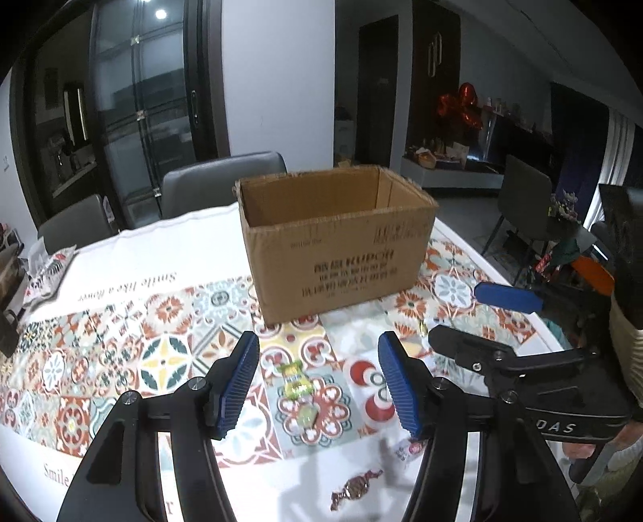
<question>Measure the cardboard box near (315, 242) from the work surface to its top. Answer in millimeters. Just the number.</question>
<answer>151</answer>
